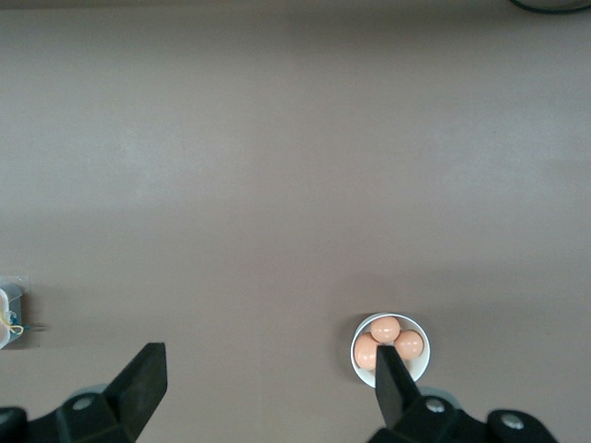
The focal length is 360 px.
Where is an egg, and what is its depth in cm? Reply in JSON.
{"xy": [384, 328], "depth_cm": 52.5}
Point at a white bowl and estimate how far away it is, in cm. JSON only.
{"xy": [417, 365], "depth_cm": 53.7}
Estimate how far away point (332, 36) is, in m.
0.543
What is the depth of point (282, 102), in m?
0.551
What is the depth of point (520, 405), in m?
0.579
